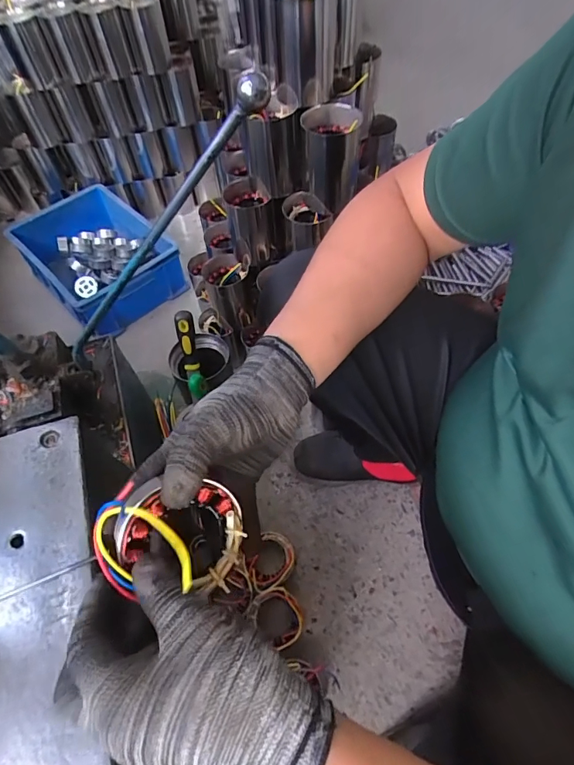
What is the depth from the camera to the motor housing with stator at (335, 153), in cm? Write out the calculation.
Opposite edges: (335, 103), (335, 217)
Real span across the view ≈ 18.2 cm
Apparent span = 217 − 103 = 114 px
Focal length ≈ 430 px
Distance = focal length × real span / apparent span = 430 × 18.2 / 114 = 68.6 cm
